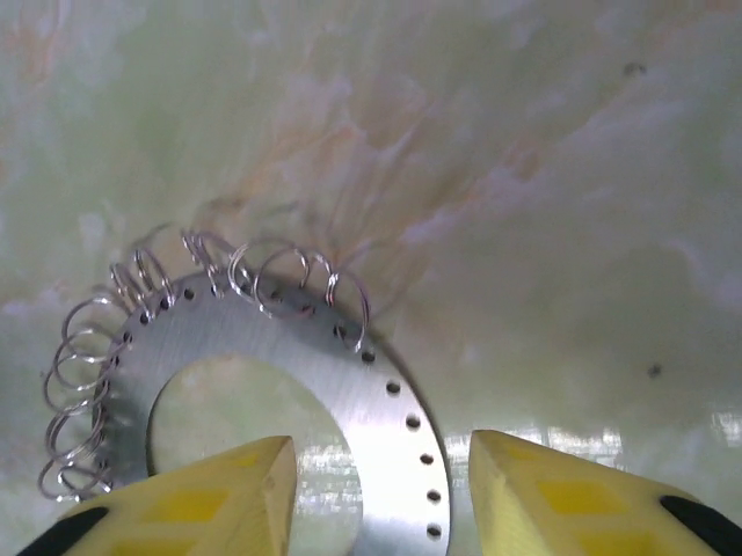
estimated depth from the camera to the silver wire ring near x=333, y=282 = 14 centimeters.
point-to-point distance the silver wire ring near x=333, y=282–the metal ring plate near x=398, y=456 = 6 centimeters.
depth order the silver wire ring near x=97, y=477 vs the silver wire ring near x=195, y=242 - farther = The silver wire ring near x=97, y=477.
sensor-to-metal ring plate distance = 14 centimeters.
